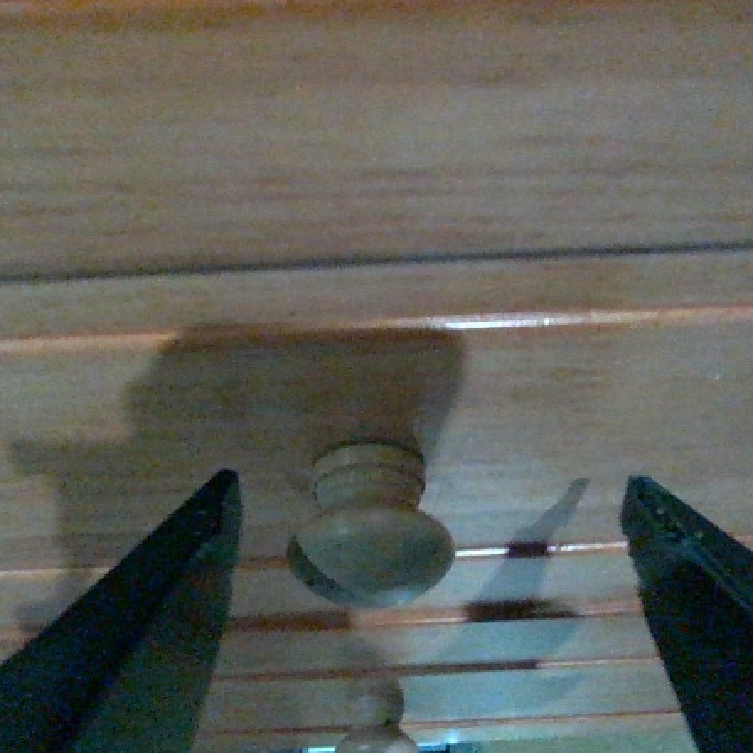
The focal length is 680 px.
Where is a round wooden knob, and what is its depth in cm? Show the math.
Position in the image: (374, 551)
Opposite edges: (355, 605), (403, 449)
Size in pixels = √((403 − 355)² + (605 − 449)²) = 163 px
Actual size ≈ 2.5 cm
Depth = focal length × actual size ÷ size in pixels = 680 × 2.5 ÷ 163 = 10.4 cm
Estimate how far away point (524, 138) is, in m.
0.065
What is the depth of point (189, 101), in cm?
6.1
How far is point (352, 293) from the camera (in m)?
0.079
